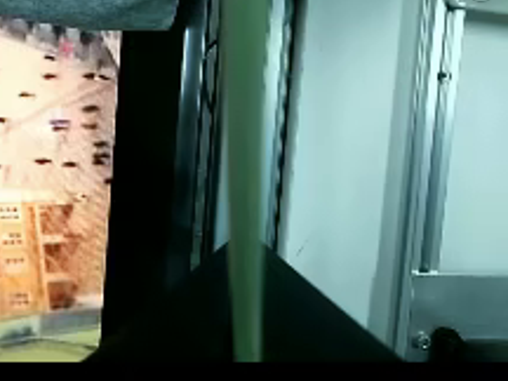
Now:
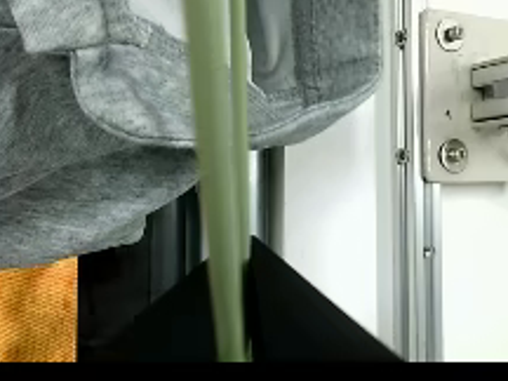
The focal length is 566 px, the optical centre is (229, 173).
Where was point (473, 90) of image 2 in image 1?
out of view
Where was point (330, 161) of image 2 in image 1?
out of view
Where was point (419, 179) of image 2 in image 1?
[443, 7]
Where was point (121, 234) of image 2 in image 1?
[149, 10]
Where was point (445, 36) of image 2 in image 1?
out of view
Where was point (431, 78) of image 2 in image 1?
out of view
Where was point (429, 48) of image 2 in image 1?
out of view
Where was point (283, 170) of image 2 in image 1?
out of view
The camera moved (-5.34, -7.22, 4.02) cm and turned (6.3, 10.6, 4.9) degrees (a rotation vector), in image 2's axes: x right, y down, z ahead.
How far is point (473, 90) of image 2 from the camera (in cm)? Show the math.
Match in image 1: out of view, so can't triangulate
Estimated depth ≈ 32.6 cm
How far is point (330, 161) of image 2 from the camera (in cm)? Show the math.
Match in image 1: out of view, so can't triangulate
Estimated depth ≈ 31.5 cm
